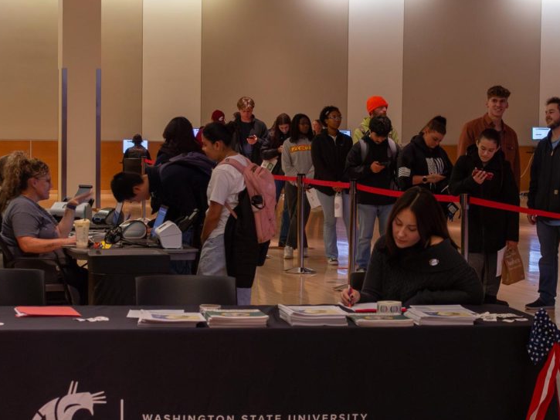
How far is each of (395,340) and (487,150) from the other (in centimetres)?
394

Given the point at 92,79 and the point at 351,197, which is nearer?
the point at 351,197

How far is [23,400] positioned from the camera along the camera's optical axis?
364 centimetres

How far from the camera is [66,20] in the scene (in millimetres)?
13181

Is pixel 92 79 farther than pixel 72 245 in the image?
Yes

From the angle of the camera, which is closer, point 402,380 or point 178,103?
point 402,380

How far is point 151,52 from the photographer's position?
1927 centimetres

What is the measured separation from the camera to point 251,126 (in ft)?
46.2

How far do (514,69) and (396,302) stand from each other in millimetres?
17819

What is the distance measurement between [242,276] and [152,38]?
553 inches

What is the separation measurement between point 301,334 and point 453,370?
1.79 feet

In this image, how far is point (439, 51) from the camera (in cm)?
2074

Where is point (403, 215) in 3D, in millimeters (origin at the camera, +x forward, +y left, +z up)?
(4471, -504, -20)

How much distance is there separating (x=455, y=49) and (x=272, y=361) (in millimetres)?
17778

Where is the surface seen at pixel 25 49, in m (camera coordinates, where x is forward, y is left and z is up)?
(18.75, 4.31, 2.72)

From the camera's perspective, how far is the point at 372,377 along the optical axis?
12.3 ft

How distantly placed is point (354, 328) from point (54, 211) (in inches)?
164

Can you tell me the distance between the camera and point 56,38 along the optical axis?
739 inches

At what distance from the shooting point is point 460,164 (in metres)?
7.65

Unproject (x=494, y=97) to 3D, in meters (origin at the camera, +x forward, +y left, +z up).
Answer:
(8.24, -1.61, 0.84)

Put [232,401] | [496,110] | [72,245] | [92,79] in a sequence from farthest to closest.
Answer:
[92,79]
[496,110]
[72,245]
[232,401]

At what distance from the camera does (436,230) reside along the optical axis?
451cm

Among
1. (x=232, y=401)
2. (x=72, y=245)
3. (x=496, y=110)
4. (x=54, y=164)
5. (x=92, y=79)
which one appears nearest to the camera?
(x=232, y=401)
